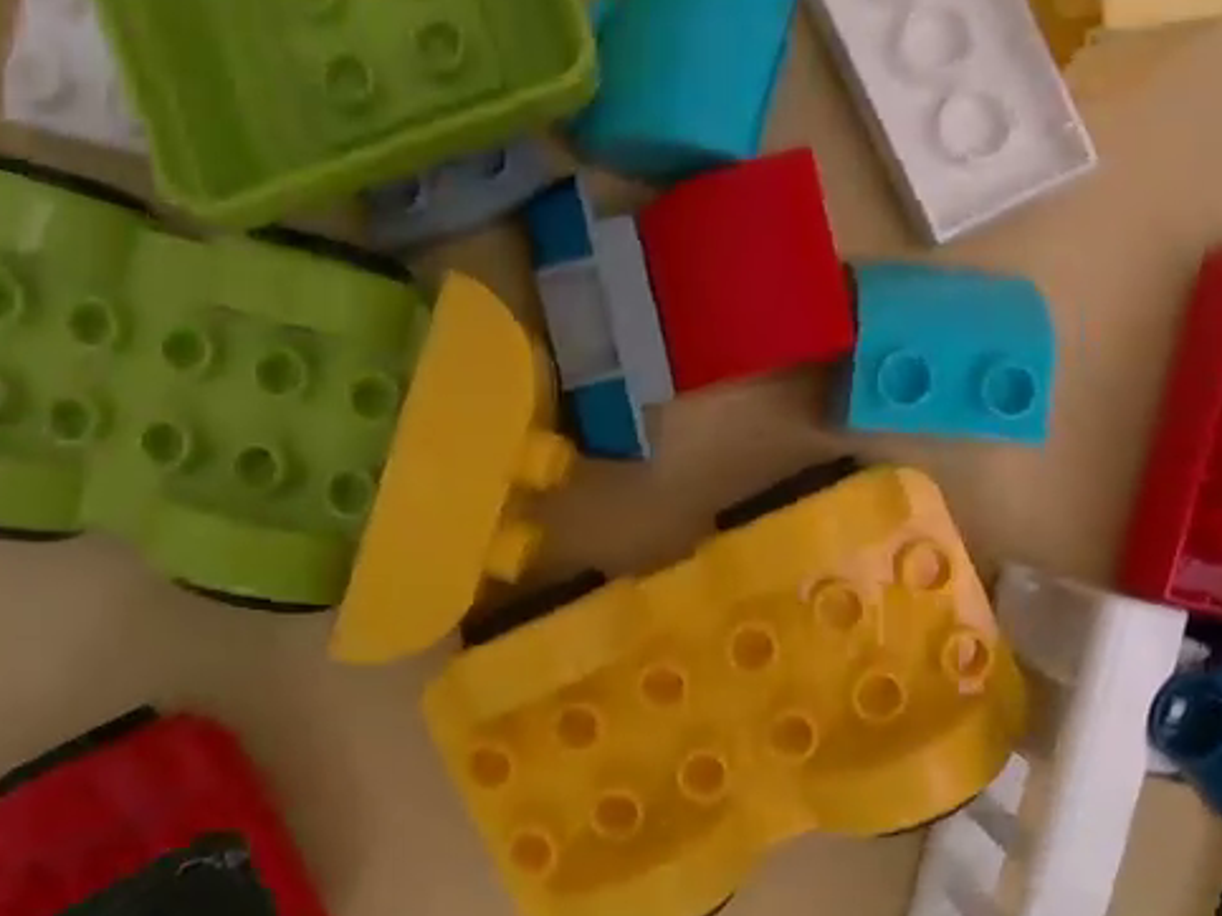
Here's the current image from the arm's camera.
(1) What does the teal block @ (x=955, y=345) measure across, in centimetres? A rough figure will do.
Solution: 3 centimetres
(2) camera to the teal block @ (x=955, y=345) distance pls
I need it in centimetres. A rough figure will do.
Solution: 16 centimetres
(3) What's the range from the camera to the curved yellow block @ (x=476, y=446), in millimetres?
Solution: 155 millimetres
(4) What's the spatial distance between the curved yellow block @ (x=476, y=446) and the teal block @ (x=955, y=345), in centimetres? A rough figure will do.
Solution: 8 centimetres
